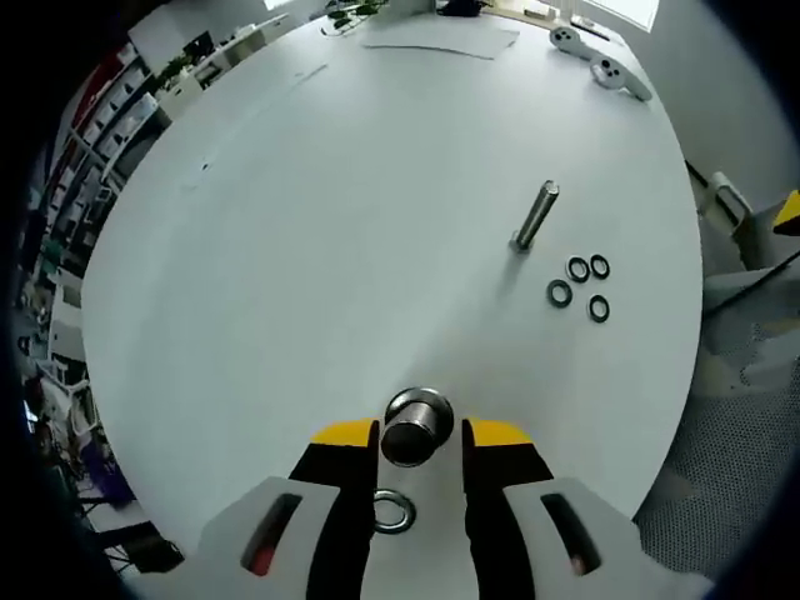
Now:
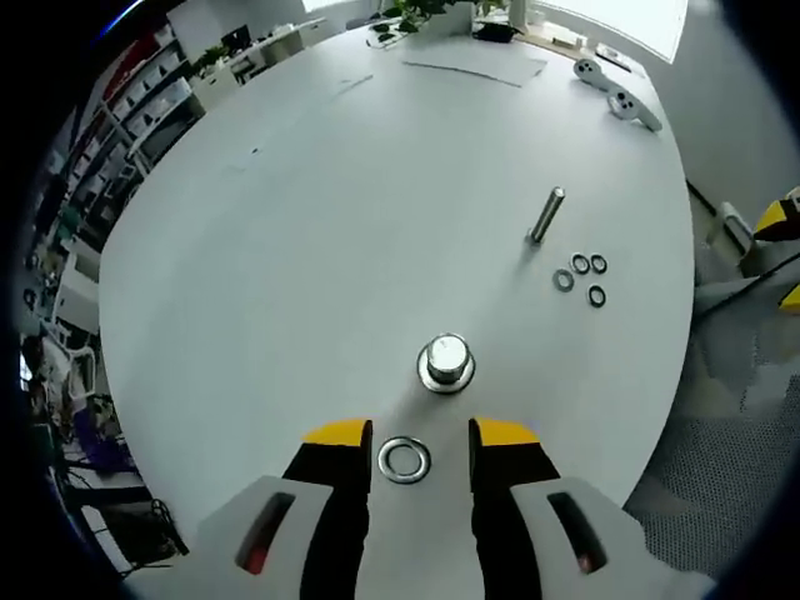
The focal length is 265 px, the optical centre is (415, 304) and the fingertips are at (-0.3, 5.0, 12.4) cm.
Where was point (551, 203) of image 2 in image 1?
[542, 200]
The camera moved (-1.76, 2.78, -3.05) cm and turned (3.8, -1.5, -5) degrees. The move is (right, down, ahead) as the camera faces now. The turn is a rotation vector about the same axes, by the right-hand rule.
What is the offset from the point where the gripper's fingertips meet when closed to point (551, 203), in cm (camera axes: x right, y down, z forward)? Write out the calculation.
Match in image 1: (542, 200)
Lens distortion: too large to triangulate
Depth ~ 15.1 cm
Right of the camera ~ 9.1 cm
Down from the camera ~ -6.7 cm
Offset = (right, down, depth) - fingertips = (9.1, -6.7, 15.1) - (-0.3, 5.0, 12.4) = (9.4, -11.7, 2.7) cm
Between the fingers? no
